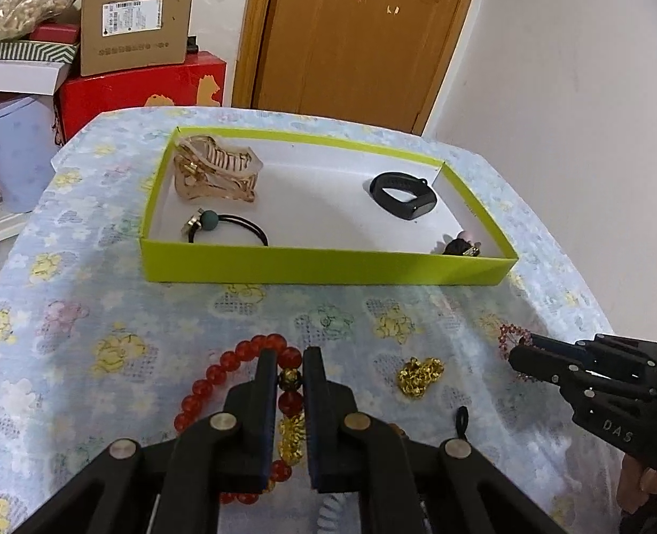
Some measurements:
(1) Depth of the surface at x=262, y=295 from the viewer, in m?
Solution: 0.19
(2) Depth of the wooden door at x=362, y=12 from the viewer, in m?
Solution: 0.82
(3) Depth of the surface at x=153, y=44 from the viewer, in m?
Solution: 0.51
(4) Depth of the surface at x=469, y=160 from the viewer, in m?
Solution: 0.47
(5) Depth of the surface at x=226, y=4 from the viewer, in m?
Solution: 0.64
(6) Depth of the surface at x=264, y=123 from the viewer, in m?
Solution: 0.36
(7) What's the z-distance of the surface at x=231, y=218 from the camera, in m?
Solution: 0.22
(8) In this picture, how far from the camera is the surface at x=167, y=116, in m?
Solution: 0.33
